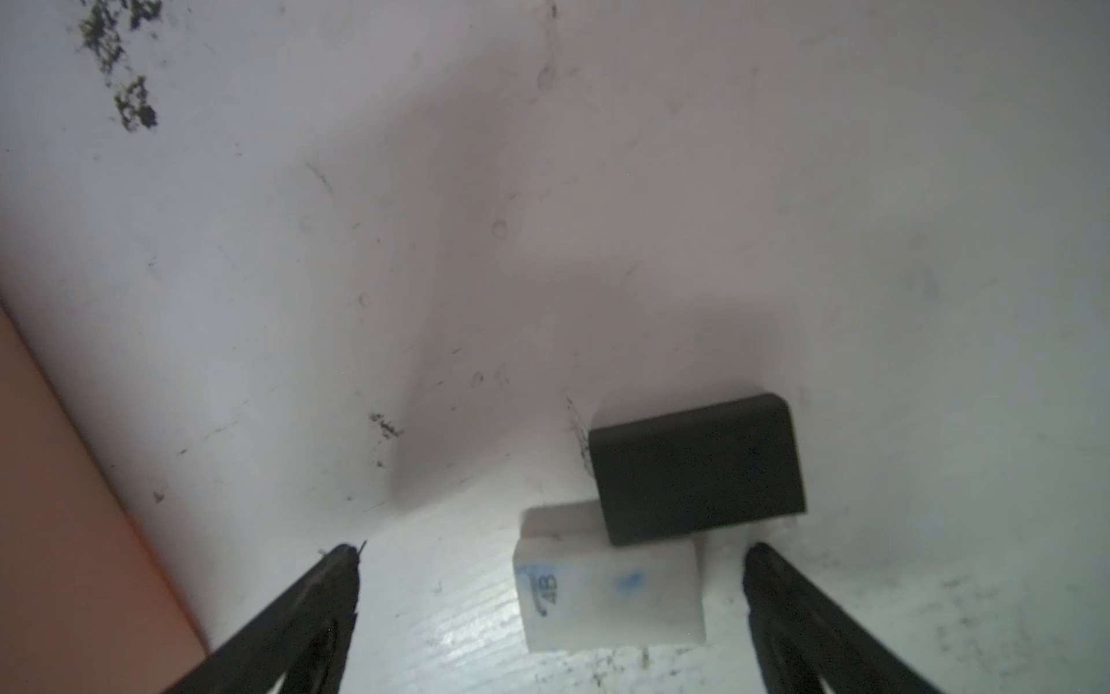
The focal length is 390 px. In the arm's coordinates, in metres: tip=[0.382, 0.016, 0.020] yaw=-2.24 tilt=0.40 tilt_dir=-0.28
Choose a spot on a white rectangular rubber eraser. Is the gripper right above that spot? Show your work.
White rectangular rubber eraser: pixel (607, 593)
Spot straight below the gripper: (553, 566)
Error right in the image ≈ 0.013 m
Error up in the image ≈ -0.005 m
Image right, in the arm's axes = (cos(yaw), sin(yaw)) = (cos(-2.24), sin(-2.24)) = (-0.620, -0.784)
Image up, in the arm's axes = (-sin(yaw), cos(yaw)) = (0.784, -0.620)
Move = error right × image right + error up × image up = 0.013 × (-0.620, -0.784) + (-0.005) × (0.784, -0.620) = (-0.012, -0.007) m
New position = tip + move = (0.382, 0.016) + (-0.012, -0.007) = (0.370, 0.009) m
Length of the move = √((-0.012)² + (-0.007)²) = 0.014 m
Lined up (within 0.02 m)? 0.014 < 0.02, so yes
